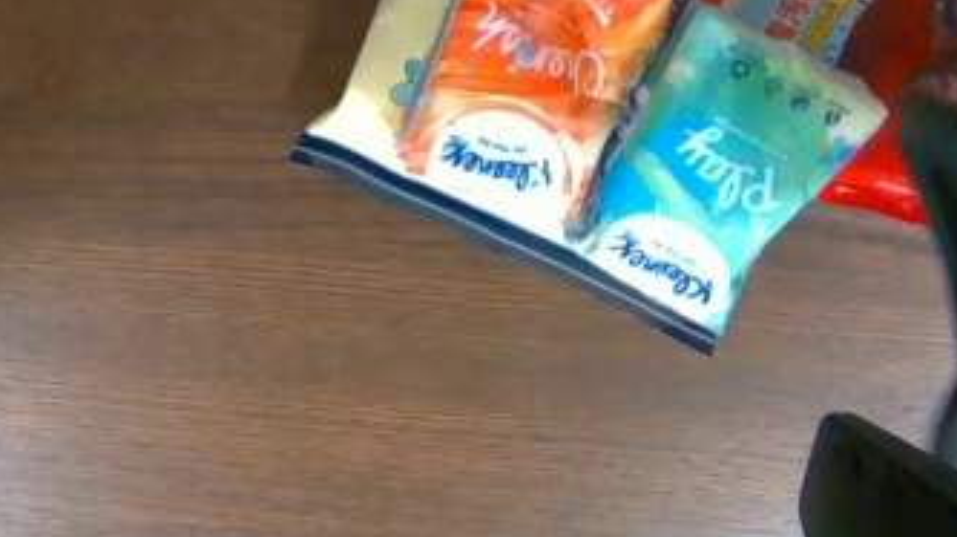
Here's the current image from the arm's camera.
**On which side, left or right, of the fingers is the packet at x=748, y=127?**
right

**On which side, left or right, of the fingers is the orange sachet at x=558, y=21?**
right

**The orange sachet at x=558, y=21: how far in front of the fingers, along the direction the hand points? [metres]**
0.160 metres

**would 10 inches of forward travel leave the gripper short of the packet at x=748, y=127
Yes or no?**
no

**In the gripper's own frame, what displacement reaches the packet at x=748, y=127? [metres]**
right: 0.098 metres, down: 0.025 metres, forward: 0.137 metres

